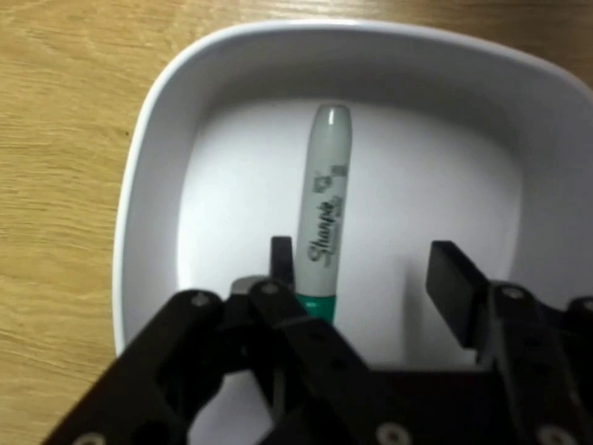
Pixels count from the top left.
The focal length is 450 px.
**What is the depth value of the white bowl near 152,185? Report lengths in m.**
0.190

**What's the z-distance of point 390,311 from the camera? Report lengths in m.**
0.221

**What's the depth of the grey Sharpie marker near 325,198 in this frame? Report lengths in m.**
0.203

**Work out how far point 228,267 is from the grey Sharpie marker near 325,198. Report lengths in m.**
0.059

